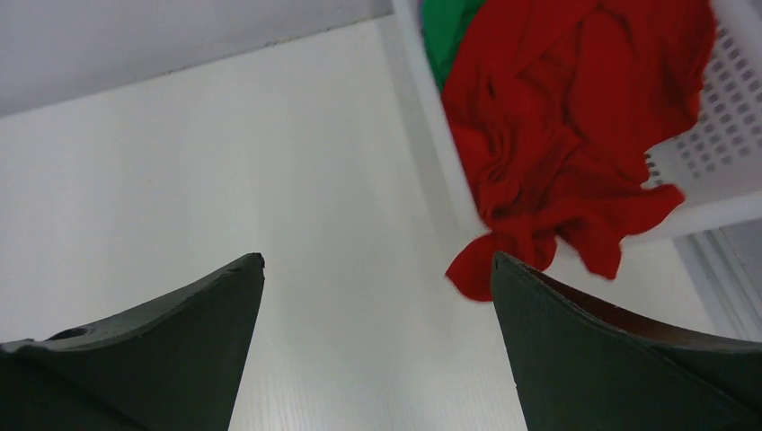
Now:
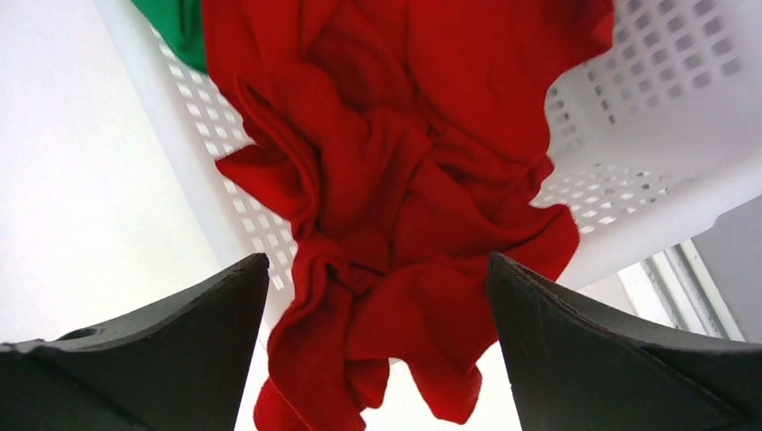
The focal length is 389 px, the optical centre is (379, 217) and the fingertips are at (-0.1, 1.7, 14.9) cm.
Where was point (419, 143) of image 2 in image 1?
[572, 141]
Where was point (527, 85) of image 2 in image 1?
[635, 137]
